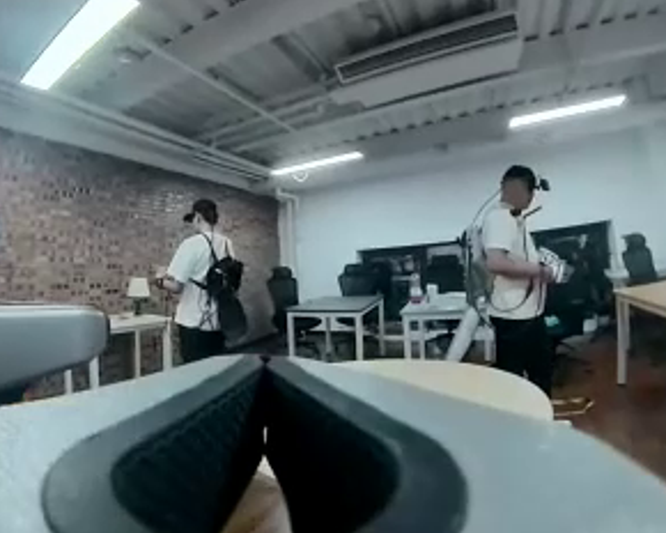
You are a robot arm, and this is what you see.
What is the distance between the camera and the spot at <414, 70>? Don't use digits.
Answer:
Two hundred forty-eight centimetres.
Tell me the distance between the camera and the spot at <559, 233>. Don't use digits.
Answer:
Four hundred thirty-nine centimetres.
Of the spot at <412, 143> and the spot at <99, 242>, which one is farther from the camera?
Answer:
The spot at <412, 143>.
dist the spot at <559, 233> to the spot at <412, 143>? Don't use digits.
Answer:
Two hundred thirty-two centimetres.
